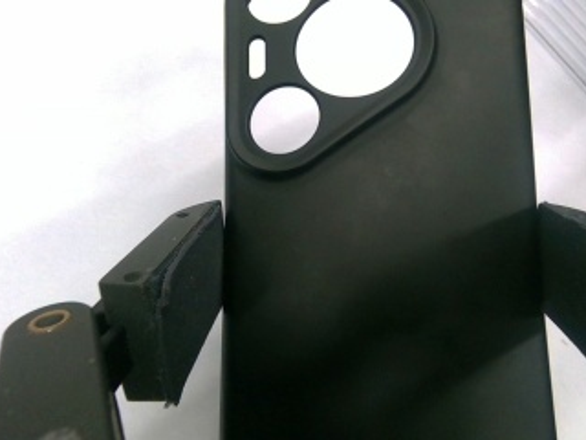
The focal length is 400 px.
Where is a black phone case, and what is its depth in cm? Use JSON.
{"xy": [383, 323], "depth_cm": 9.2}
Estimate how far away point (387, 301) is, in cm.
9.2
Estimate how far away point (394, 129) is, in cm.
9.7
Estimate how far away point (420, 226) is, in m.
0.094
